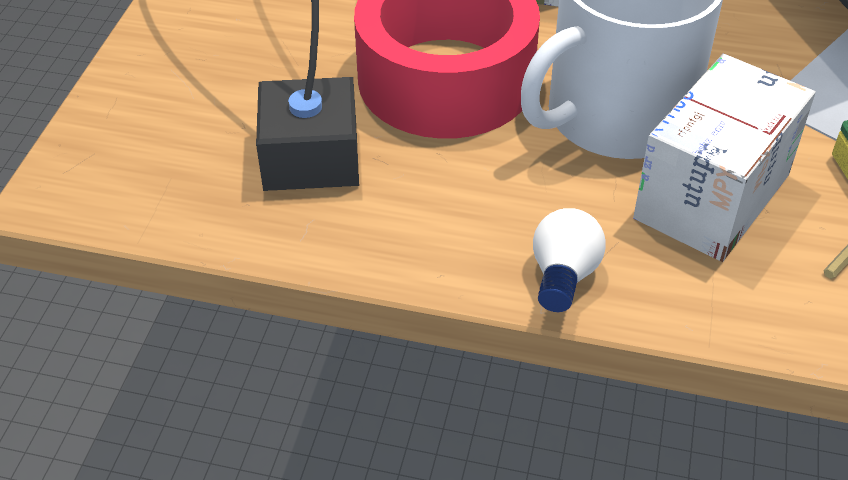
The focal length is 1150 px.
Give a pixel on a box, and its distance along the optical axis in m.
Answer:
[721,155], 0.552 m

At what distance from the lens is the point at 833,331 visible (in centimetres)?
55.7

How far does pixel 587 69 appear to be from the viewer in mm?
606

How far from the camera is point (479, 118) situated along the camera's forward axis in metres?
0.64

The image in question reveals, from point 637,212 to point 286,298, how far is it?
189 millimetres

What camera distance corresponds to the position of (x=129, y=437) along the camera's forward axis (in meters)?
1.49

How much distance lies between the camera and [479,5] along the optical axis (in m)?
0.69

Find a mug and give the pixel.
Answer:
(619, 69)

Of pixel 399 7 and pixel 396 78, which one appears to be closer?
pixel 396 78

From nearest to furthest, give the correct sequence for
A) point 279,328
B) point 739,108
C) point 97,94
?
point 739,108, point 97,94, point 279,328

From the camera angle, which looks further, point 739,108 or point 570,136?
point 570,136

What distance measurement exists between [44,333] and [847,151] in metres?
1.26

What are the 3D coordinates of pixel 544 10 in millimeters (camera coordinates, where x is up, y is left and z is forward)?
(147, -77, 732)

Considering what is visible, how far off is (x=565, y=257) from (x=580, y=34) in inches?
4.78

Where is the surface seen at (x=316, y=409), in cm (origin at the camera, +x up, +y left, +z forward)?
(-22.5, 14.2, 151.7)

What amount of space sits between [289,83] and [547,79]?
0.524ft

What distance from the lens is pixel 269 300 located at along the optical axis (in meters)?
0.59

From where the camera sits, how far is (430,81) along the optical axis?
62.1 cm

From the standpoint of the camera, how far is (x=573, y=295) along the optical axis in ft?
1.80
